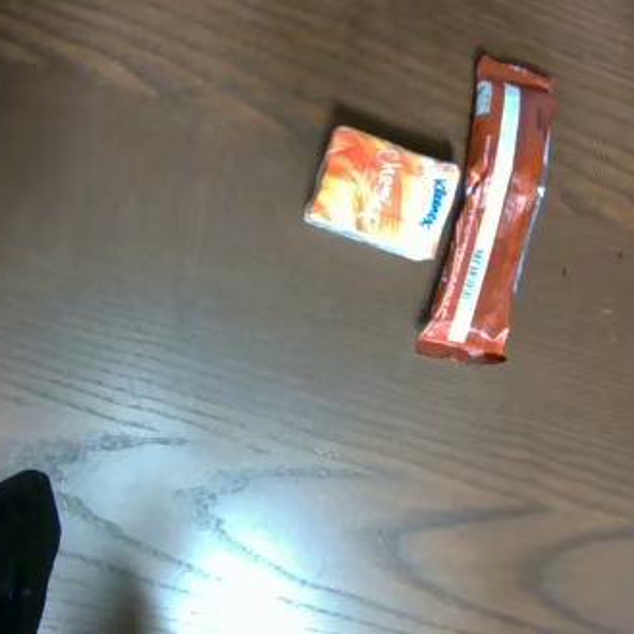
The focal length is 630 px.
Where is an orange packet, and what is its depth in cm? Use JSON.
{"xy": [463, 336], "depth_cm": 34.9}
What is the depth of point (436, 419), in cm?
37.7
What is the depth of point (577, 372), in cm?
38.7
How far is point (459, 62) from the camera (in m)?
0.37
